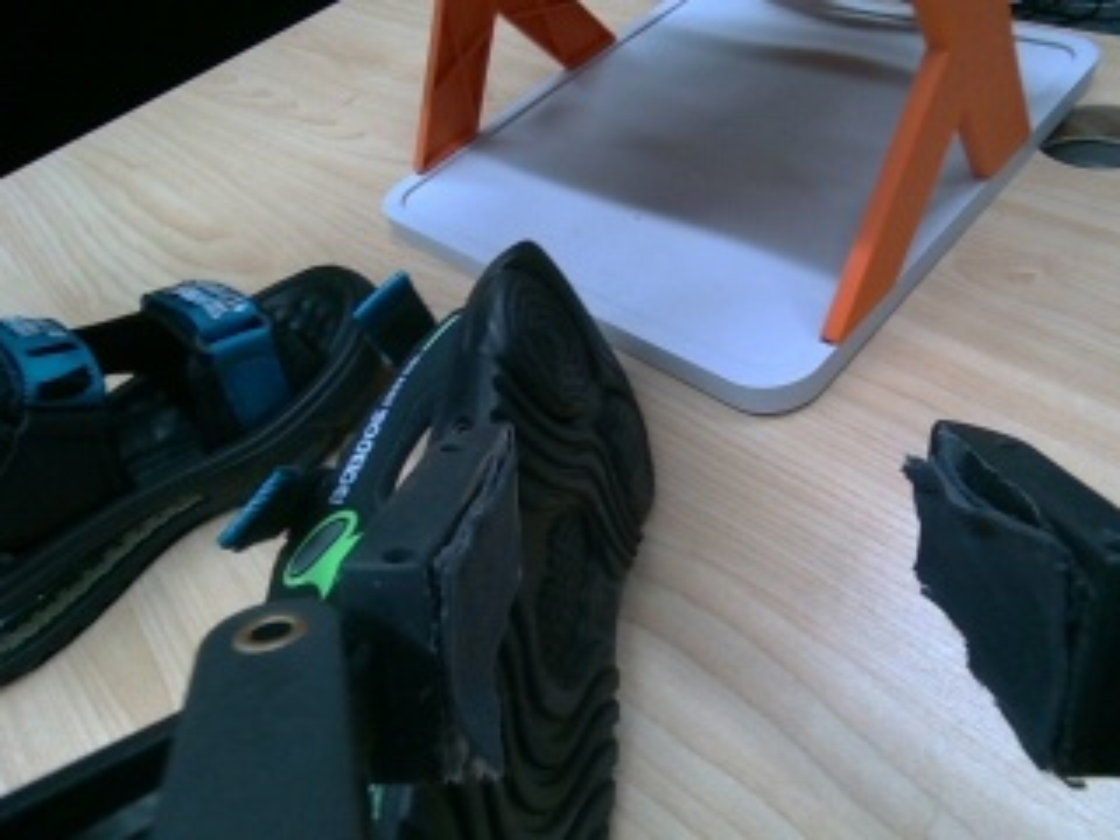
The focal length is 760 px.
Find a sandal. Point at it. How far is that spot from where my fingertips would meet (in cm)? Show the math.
Where the fingertips would meet: pixel (716, 464), depth ≈ 11.2 cm
Sandal: pixel (89, 467), depth ≈ 23.0 cm
Forward = object depth − fingertip depth = 23.0 − 11.2 = 11.8 cm
Right of the fingertips ≈ -18.2 cm
Down from the fingertips ≈ 0.8 cm
Total distance = √(forward² + right² + down²) = √(11.8² + (-18.2)² + 0.8²) = 21.7 cm
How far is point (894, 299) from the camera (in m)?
0.271
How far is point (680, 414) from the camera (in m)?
0.263
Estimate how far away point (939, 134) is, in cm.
23.7
